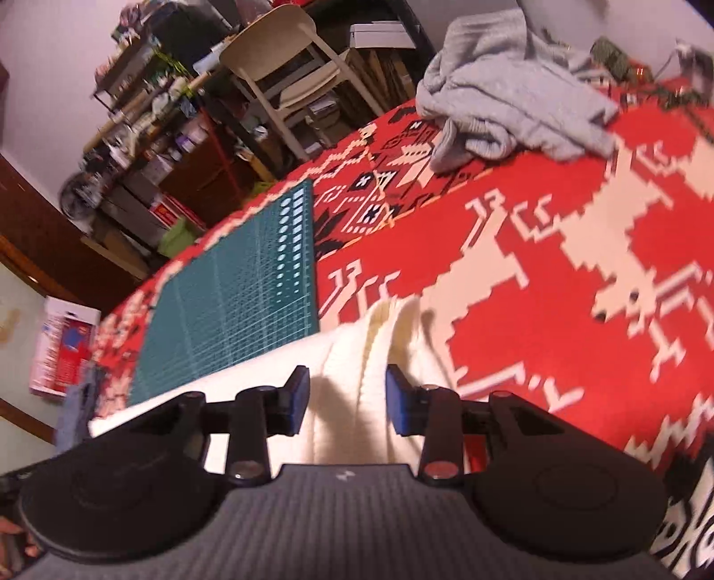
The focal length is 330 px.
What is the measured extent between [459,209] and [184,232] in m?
1.80

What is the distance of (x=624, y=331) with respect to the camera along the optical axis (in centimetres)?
10.9

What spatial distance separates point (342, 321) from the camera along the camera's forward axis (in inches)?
8.72

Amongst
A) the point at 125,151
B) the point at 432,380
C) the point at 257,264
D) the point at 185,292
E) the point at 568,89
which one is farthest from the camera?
the point at 125,151

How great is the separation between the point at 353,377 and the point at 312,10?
58.83 inches

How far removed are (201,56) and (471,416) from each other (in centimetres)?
170.5

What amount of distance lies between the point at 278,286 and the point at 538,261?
206 millimetres

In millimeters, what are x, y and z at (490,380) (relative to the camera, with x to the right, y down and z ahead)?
(69, 41, 143)

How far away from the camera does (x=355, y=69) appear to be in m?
1.11

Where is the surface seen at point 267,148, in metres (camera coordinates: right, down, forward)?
(-0.384, -0.727, 1.529)

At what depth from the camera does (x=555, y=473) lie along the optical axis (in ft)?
0.15

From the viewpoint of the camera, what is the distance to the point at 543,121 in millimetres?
183

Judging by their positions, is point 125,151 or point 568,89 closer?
point 568,89

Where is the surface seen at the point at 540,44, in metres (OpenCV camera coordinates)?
(0.183, -0.232, 0.202)

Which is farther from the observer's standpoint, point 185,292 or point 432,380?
point 185,292

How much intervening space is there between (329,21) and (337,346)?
163.8 centimetres

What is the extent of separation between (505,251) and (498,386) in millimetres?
80

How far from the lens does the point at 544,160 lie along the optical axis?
0.623 ft

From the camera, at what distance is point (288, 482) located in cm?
5.3

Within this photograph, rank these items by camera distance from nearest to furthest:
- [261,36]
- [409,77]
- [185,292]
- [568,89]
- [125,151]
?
[568,89], [185,292], [261,36], [409,77], [125,151]

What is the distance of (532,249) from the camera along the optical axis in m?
0.17

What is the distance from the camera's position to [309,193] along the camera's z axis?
0.36 m

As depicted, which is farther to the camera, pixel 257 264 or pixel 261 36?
pixel 261 36
